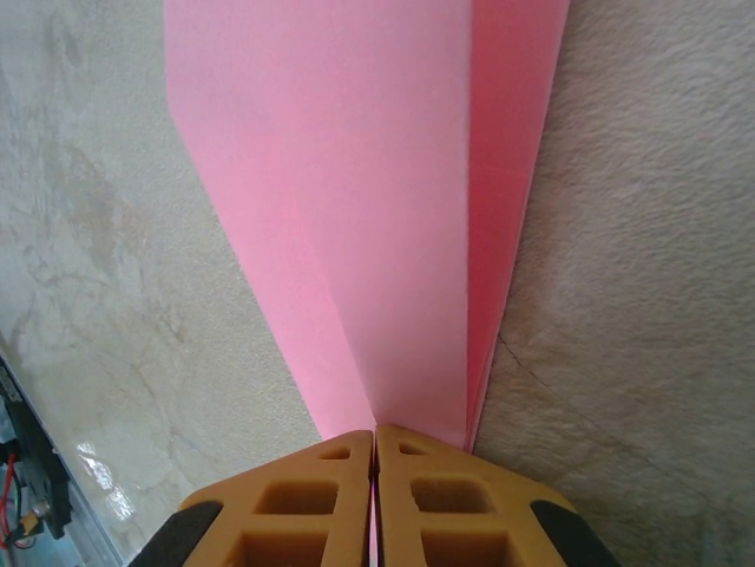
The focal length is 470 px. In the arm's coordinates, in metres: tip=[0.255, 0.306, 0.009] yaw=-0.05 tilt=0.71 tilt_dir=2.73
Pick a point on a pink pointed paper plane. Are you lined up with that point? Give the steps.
Pink pointed paper plane: at (360, 135)
Going straight down, the gripper lands at: (381, 446)
Error right in the picture ≈ -0.001 m
Error up in the picture ≈ 0.060 m
Picture right, in the arm's axes = (cos(yaw), sin(yaw)) = (cos(-0.05), sin(-0.05)) = (0.999, -0.050)
Picture up, in the arm's axes = (-sin(yaw), cos(yaw)) = (0.050, 0.999)
Move = error right * picture right + error up * picture up = -0.001 * (0.999, -0.050) + 0.060 * (0.050, 0.999) = (0.002, 0.060) m
New position = tip + move = (0.255, 0.306) + (0.002, 0.060) = (0.257, 0.366) m
Length of the move = sqrt(0.002^2 + 0.060^2) = 0.060 m
Lined up (within 0.02 m)? 0.060 >= 0.02, so no
